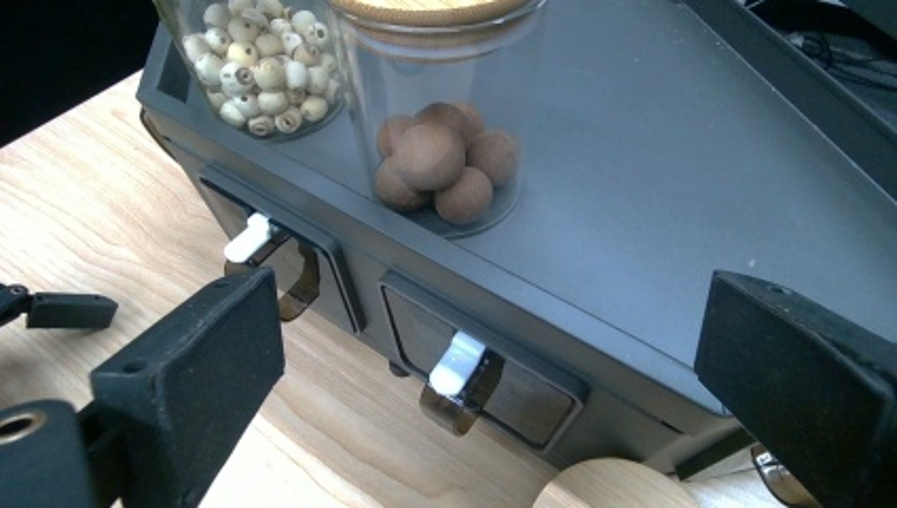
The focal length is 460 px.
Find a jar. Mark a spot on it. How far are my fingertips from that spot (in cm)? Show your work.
Where the fingertips would meet: at (484, 280), depth ≈ 11.2 cm
Jar: at (441, 62), depth ≈ 11.8 cm
Ahead = object depth − fingertip depth = 11.8 − 11.2 = 0.6 cm
Right of the fingertips ≈ -1.1 cm
Down from the fingertips ≈ -5.6 cm
Total distance = √(ahead² + right² + down²) = √(0.6² + (-1.1)² + (-5.6)²) = 5.7 cm
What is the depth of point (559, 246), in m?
0.17
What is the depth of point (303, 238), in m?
0.19
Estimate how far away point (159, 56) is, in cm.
21.7
